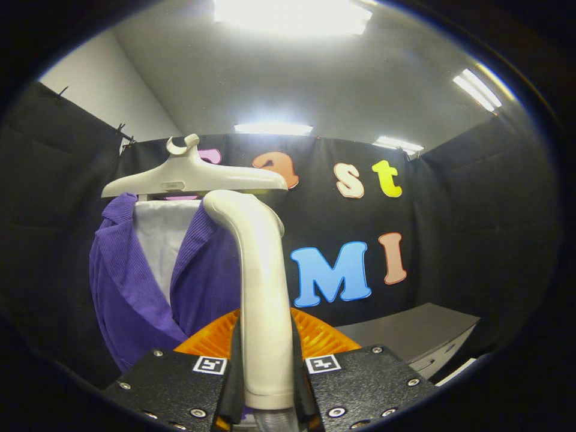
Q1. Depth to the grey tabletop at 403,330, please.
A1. 41.6 cm.

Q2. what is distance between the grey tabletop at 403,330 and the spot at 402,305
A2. 51.4 cm.

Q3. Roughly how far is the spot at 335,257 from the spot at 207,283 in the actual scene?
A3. 69.8 cm.

